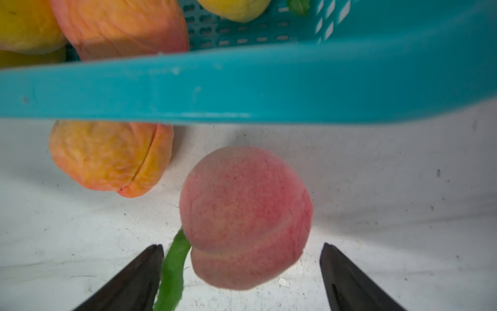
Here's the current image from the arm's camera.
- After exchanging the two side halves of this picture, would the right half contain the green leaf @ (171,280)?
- Yes
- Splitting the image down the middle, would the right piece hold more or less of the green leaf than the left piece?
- Less
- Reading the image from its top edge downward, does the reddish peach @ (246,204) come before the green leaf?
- Yes
